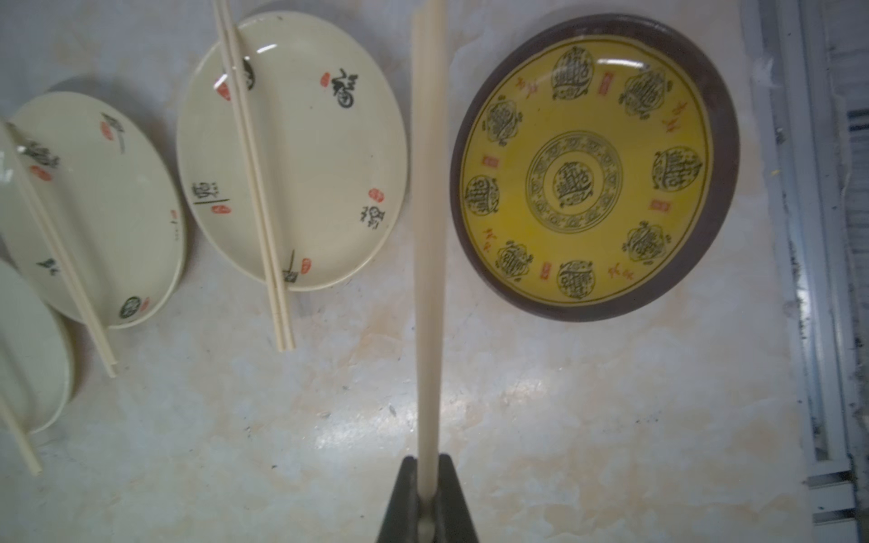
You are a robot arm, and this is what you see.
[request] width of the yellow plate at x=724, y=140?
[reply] roughly 15.0 cm
